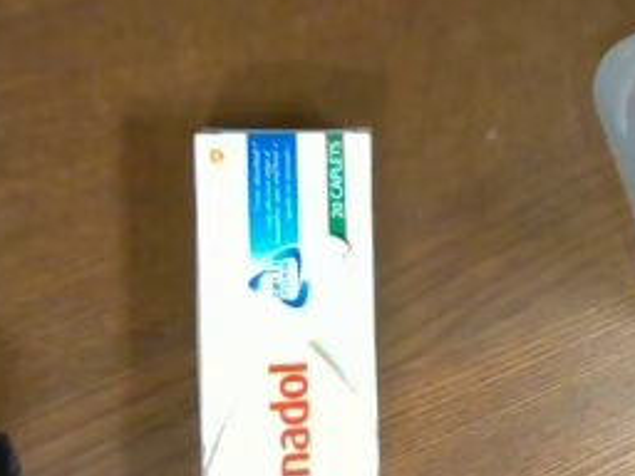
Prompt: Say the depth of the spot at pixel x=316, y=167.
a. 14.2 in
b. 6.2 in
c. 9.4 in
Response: c.

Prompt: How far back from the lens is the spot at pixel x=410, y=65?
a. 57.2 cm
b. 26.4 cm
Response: b.

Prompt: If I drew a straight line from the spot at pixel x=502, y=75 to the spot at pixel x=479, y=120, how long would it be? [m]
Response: 0.017 m

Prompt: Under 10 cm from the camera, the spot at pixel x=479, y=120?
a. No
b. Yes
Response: a.

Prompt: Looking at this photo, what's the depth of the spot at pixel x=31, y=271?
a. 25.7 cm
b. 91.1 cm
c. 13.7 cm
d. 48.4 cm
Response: a.

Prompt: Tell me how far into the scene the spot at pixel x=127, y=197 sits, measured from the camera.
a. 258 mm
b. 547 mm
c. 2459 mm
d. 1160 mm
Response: a.

